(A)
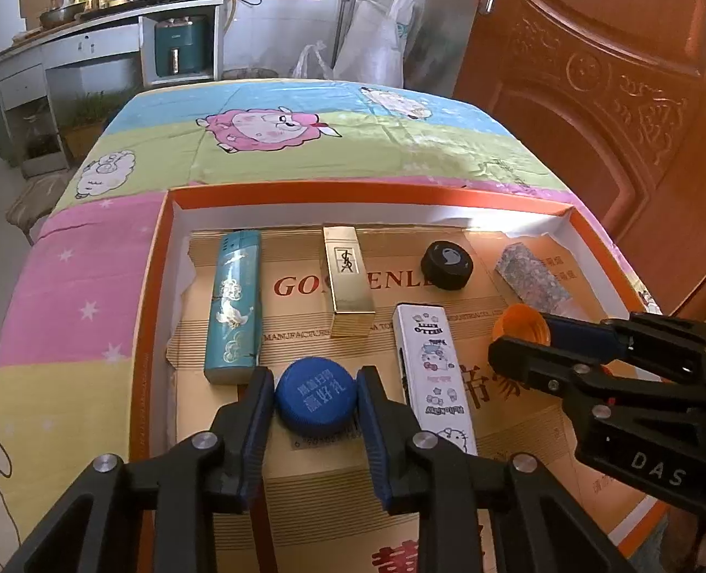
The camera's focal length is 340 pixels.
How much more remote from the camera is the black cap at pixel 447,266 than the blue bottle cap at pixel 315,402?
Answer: Relative to the blue bottle cap at pixel 315,402, the black cap at pixel 447,266 is further back by 0.069 m.
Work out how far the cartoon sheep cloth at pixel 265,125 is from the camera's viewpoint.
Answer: The camera sees the cartoon sheep cloth at pixel 265,125 at a depth of 0.287 m.
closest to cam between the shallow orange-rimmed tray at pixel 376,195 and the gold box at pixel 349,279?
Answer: Comparing the shallow orange-rimmed tray at pixel 376,195 and the gold box at pixel 349,279, the smaller distance from the camera belongs to the gold box.
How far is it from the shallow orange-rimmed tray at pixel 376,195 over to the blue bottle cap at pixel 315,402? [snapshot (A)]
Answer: A straight line from the shallow orange-rimmed tray at pixel 376,195 to the blue bottle cap at pixel 315,402 would be 0.124 m long.
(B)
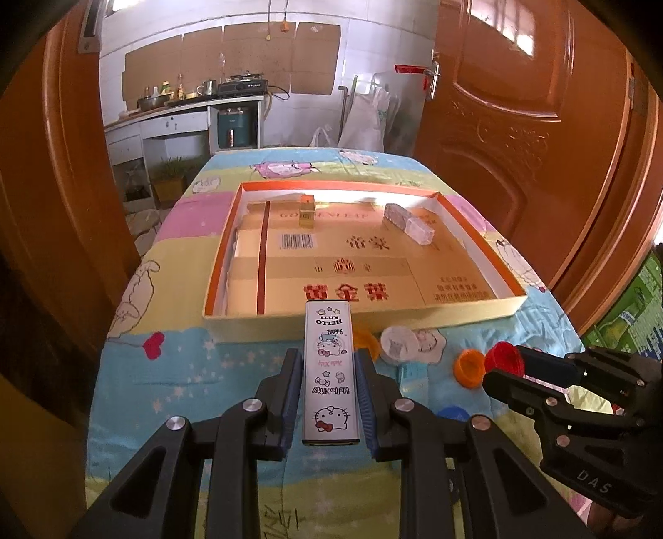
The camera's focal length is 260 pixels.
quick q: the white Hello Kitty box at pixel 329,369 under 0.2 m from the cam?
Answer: yes
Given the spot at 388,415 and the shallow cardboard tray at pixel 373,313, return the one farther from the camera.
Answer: Depth comparison of the spot at 388,415 and the shallow cardboard tray at pixel 373,313: the farther is the shallow cardboard tray at pixel 373,313.
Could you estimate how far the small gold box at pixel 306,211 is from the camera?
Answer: From the viewpoint of this photo, the small gold box at pixel 306,211 is 0.286 m away.
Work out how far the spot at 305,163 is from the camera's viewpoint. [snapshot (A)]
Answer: The depth of the spot at 305,163 is 0.249 m.
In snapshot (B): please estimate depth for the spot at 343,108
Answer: Along the camera's viewing axis, the spot at 343,108 is 1.772 m out.
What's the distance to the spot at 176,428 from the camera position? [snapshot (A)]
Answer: Seen from the camera, the spot at 176,428 lies at a depth of 0.106 m.
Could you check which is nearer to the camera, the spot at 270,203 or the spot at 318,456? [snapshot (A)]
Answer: Between the spot at 270,203 and the spot at 318,456, the lens is nearest to the spot at 318,456.
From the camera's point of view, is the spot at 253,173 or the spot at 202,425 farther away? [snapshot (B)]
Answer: Ranking the spot at 202,425 and the spot at 253,173 by depth, the farther comes out as the spot at 253,173.
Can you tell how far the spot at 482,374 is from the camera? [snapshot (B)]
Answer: In camera coordinates, the spot at 482,374 has a depth of 0.167 m.
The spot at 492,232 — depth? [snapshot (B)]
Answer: In camera coordinates, the spot at 492,232 has a depth of 0.381 m.
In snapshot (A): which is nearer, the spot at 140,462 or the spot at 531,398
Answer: Of the two, the spot at 140,462 and the spot at 531,398, the one nearest the camera is the spot at 140,462.
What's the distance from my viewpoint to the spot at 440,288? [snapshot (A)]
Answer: In camera coordinates, the spot at 440,288 has a depth of 0.185 m.
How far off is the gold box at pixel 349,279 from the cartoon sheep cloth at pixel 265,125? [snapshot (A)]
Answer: The straight-line distance between the cartoon sheep cloth at pixel 265,125 and the gold box at pixel 349,279 is 0.218 m.
